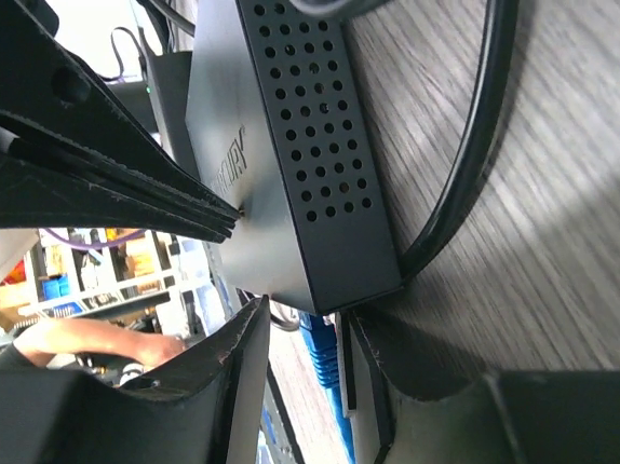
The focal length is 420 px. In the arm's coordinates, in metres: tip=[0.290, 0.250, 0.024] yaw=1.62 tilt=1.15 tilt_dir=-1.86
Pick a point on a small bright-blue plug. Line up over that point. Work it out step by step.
Small bright-blue plug: pixel (323, 368)
Going straight down, the gripper lands at: (303, 309)
Offset right in the image ≈ 0.015 m
Offset up in the image ≈ -0.015 m
Image right, in the arm's axes = (cos(yaw), sin(yaw)) = (cos(1.62), sin(1.62)) = (-0.049, 0.999)
Image up, in the arm's axes = (-sin(yaw), cos(yaw)) = (-0.999, -0.049)
Move = offset right · image right + offset up · image up = 0.015 · (-0.049, 0.999) + (-0.015) · (-0.999, -0.049) = (0.014, 0.016) m
Target = tip + move = (0.290, 0.250) + (0.014, 0.016) = (0.304, 0.266) m
Length of the move = √(0.014² + 0.016²) = 0.021 m
Lined up already (within 0.02 m)? 0.021 ≥ 0.02, so no
